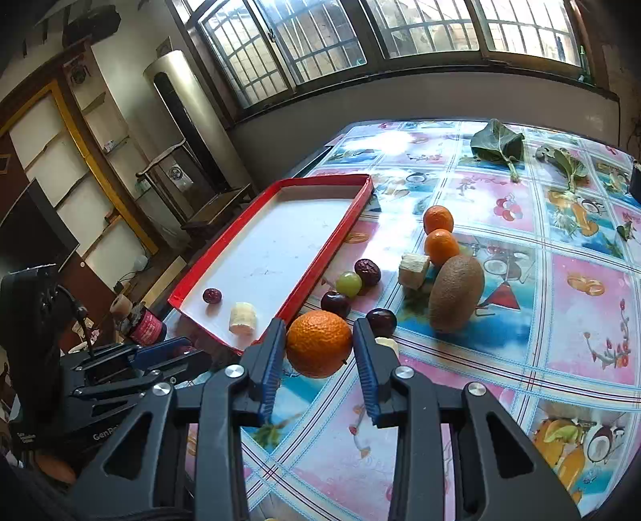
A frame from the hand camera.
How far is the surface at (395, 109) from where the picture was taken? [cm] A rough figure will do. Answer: 105 cm
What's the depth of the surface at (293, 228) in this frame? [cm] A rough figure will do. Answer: 35 cm
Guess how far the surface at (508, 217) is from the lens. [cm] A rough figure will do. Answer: 21 cm
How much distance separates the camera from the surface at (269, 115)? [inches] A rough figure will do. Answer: 58 in
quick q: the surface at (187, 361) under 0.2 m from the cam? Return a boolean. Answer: True
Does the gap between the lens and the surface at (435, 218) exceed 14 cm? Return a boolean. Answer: True
